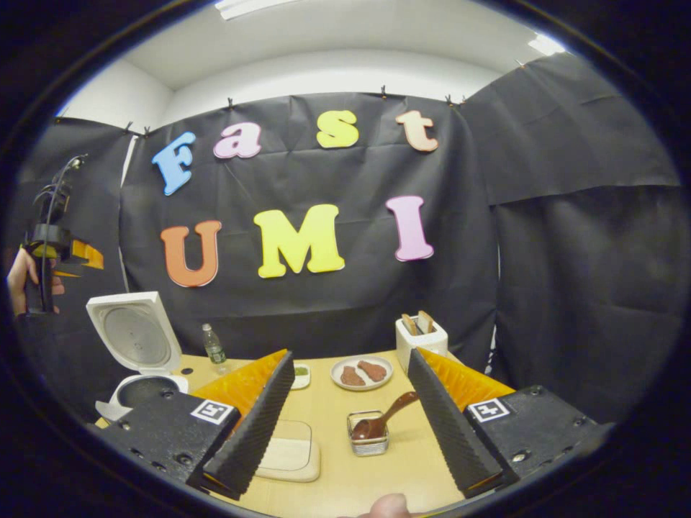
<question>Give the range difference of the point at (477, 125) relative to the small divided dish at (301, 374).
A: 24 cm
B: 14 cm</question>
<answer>A</answer>
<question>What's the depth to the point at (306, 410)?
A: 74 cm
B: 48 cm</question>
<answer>B</answer>
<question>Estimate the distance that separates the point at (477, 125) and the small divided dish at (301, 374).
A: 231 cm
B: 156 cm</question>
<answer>B</answer>
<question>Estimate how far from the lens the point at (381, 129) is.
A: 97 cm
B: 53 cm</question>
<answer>A</answer>
